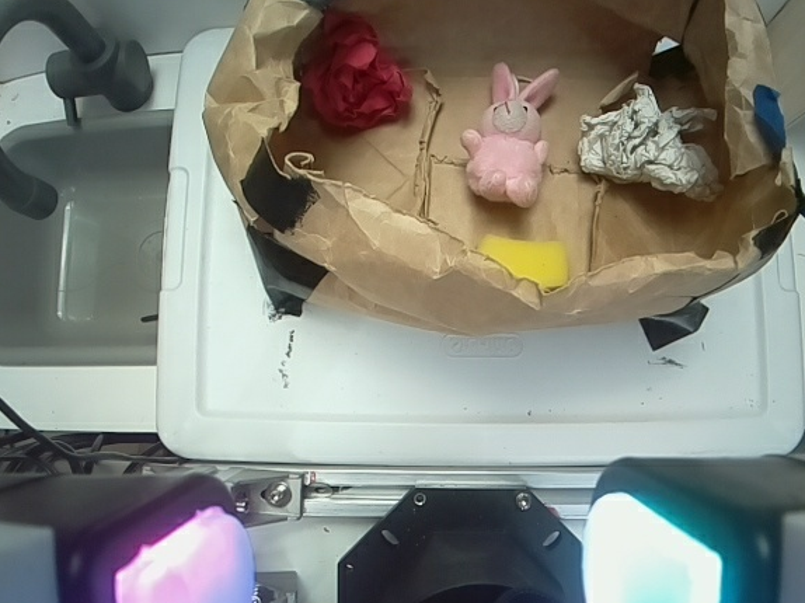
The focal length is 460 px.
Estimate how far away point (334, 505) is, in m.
0.278
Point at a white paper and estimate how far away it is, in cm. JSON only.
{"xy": [648, 143], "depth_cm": 25.4}
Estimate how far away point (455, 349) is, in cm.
28.5
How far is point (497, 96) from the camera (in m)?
0.286
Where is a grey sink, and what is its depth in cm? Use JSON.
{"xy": [69, 248], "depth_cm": 32.5}
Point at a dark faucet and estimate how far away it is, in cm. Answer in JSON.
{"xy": [91, 79], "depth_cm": 29.0}
